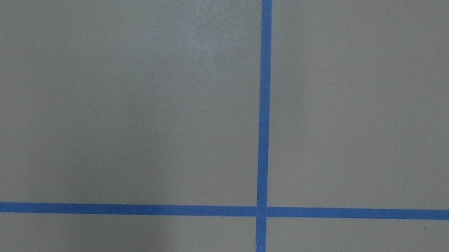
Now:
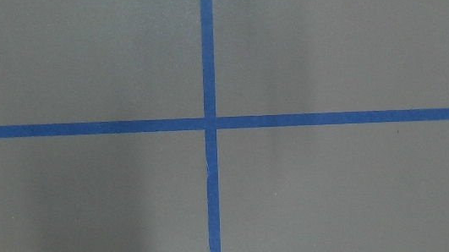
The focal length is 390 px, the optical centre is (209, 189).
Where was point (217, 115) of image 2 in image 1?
[268, 205]
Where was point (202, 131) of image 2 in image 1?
[254, 218]
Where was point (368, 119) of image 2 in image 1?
[399, 216]
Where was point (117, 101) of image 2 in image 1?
[182, 188]
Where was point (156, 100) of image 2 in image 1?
[216, 188]
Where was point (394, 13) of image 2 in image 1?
[424, 127]
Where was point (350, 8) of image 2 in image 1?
[387, 121]
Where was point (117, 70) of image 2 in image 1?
[185, 161]
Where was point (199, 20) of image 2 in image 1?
[258, 124]
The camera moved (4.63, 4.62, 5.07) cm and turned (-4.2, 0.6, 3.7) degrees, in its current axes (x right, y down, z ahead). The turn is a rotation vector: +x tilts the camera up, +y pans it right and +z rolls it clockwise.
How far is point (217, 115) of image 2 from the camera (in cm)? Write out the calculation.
Same point in image 1: (268, 205)
Lens distortion: small
Without the rotation = (268, 205) rotated by (4.2, -0.6, -3.7) degrees = (264, 173)
Disparity in y = 173 - 115 = 58 px
Pixels from centre = 173 - 189 = -16 px
Depth = (focal length * move down - pixels from centre * move ahead) / disparity = (390 * 4.62 - (-16) * 5.07) / 58 = (1801.8 - (-81.12)) / 58 = 1882.92 / 58 = 32.5 cm
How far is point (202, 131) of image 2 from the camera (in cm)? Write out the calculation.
Same point in image 1: (254, 218)
Lens distortion: small
Without the rotation = (254, 218) rotated by (4.2, -0.6, -3.7) degrees = (251, 187)
Disparity in y = 187 - 131 = 56 px
Pixels from centre = 187 - 189 = -2 px
Depth = (focal length * move down - pixels from centre * move ahead) / disparity = (390 * 4.62 - (-2) * 5.07) / 56 = (1801.8 - (-10.14)) / 56 = 1811.94 / 56 = 32.4 cm
